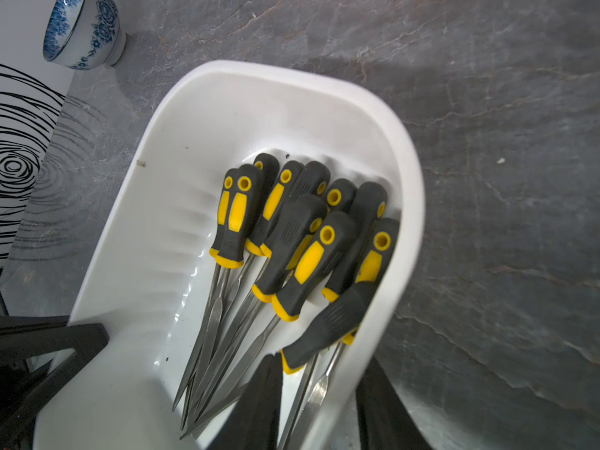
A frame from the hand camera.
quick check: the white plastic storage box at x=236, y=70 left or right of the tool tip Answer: left
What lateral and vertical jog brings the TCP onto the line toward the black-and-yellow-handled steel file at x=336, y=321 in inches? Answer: right: 0.3, then up: 0.1
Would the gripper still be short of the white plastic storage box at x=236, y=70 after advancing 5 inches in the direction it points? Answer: No
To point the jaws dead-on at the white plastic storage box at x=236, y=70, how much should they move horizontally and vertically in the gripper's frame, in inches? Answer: left: 1.5, then up: 3.6
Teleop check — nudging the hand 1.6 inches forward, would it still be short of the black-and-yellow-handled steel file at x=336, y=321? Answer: No
